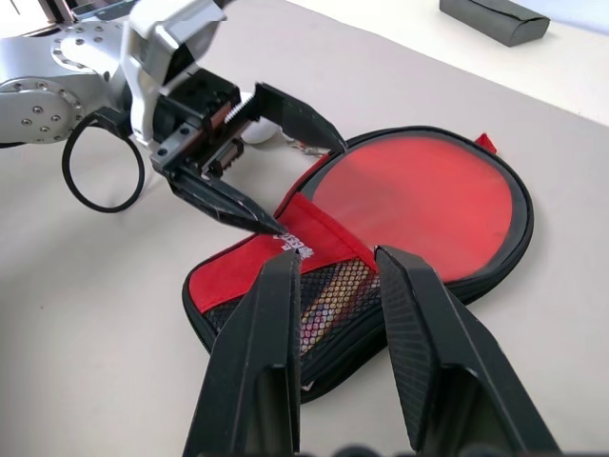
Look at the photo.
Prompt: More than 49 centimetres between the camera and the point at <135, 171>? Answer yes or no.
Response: No

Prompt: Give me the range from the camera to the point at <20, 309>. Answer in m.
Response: Depth: 0.273 metres.

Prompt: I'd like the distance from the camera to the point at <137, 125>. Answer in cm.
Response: That's 21.8 centimetres.

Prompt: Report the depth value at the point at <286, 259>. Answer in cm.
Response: It's roughly 8.8 centimetres from the lens.

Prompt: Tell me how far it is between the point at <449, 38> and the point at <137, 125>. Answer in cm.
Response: Just about 45.7 centimetres.

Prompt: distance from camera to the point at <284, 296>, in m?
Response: 0.072 metres from the camera.

